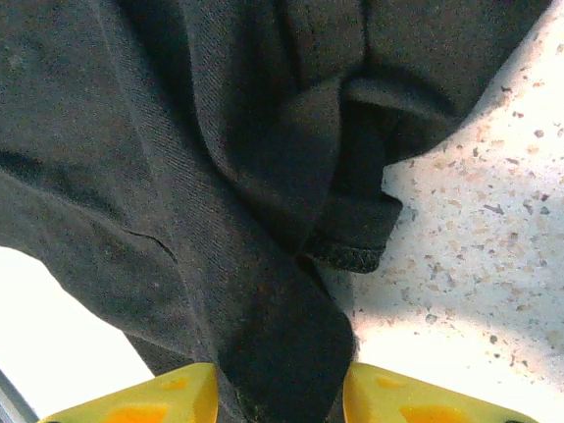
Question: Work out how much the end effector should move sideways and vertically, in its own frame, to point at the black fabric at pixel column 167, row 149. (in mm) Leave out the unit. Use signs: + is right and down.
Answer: (-31, -47)

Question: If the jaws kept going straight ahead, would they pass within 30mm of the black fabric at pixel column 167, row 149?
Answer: No.

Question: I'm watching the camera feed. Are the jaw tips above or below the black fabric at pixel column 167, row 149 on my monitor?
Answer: Below.

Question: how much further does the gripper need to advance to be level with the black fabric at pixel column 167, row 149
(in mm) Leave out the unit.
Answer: 39

